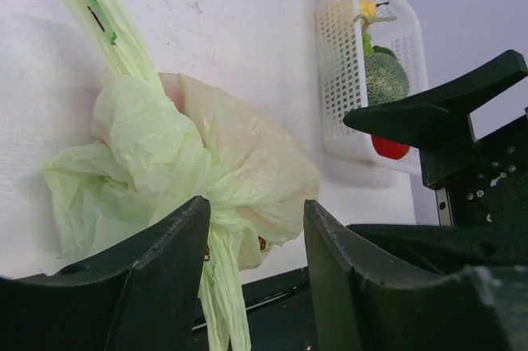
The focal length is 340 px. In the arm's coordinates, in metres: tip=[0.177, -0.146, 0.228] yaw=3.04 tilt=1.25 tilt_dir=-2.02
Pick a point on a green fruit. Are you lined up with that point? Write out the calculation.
Green fruit: pixel (383, 71)
Spot straight below the gripper: (107, 217)
Offset right in the picture: about 0.366 m
Offset up in the picture: about 0.236 m
Picture right, in the arm's axes = (cos(yaw), sin(yaw)) = (cos(3.04), sin(3.04)) = (-0.995, 0.101)
Picture up, in the arm's axes = (-sin(yaw), cos(yaw)) = (-0.101, -0.995)
Move = offset right * picture right + offset up * picture up = 0.366 * (-0.995, 0.101) + 0.236 * (-0.101, -0.995) = (-0.388, -0.198) m
Target = tip + move = (0.177, -0.146) + (-0.388, -0.198) = (-0.211, -0.344) m
Length of the move = sqrt((-0.388)^2 + (-0.198)^2) = 0.436 m
Lined up (within 0.02 m)? 0.436 >= 0.02, so no
